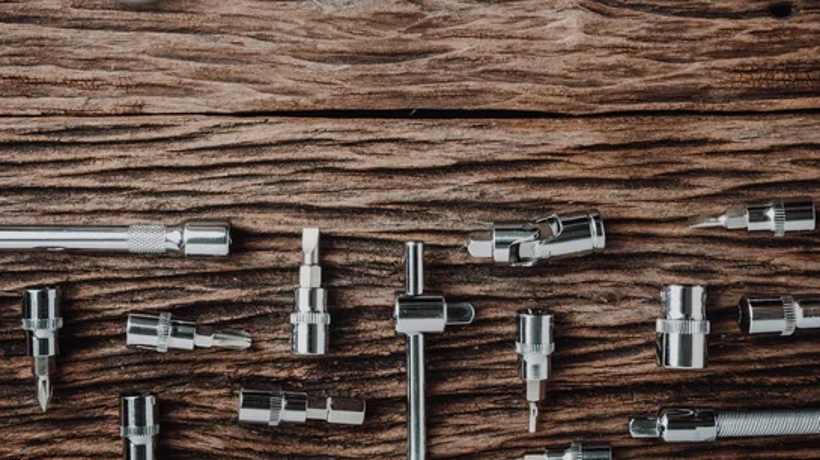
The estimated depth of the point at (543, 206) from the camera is 18 in.
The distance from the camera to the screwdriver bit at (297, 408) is 18 in.
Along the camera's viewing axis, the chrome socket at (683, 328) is 18 in out.
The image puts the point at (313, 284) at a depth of 18 in.
